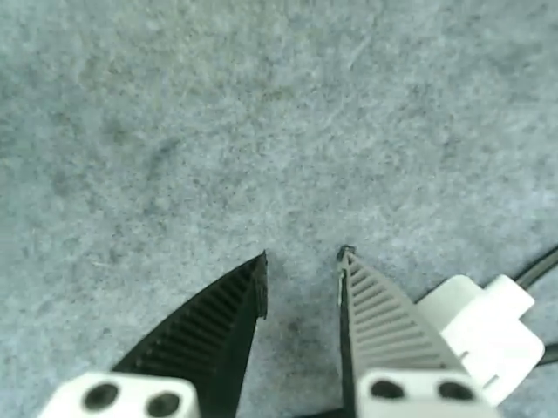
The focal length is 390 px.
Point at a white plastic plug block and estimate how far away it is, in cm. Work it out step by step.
Position in the image: (484, 326)
Opposite edges: (454, 276), (528, 373)
Apparent size = √((528 − 454)² + (373 − 276)²) = 122 px
Physical size ≈ 3.5 cm
Depth = focal length × physical size / apparent size = 390 × 3.5 / 122 = 11.2 cm
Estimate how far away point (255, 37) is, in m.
0.10
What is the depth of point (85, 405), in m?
0.07
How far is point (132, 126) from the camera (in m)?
0.11
